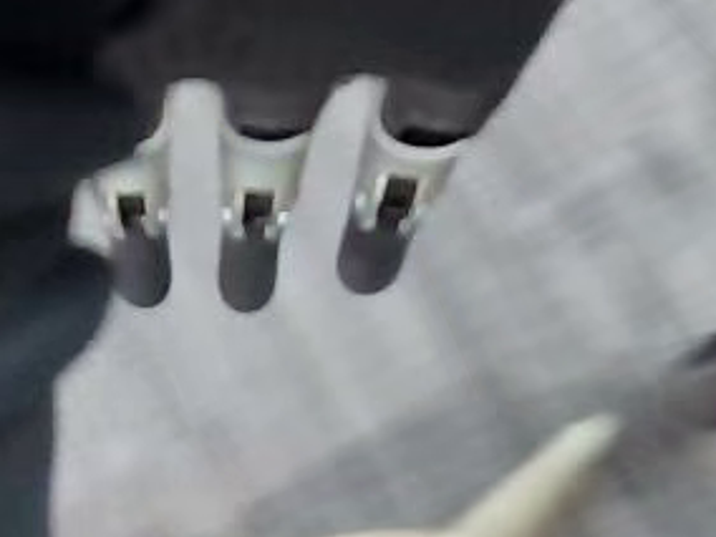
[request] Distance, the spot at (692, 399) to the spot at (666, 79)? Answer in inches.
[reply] 8.7 in
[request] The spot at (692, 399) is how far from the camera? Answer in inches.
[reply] 22.0 in
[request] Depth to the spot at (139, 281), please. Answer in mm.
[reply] 140 mm
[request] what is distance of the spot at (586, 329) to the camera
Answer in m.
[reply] 0.593 m
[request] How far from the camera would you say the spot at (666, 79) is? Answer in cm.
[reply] 59.1 cm
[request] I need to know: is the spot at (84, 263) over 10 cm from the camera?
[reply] no
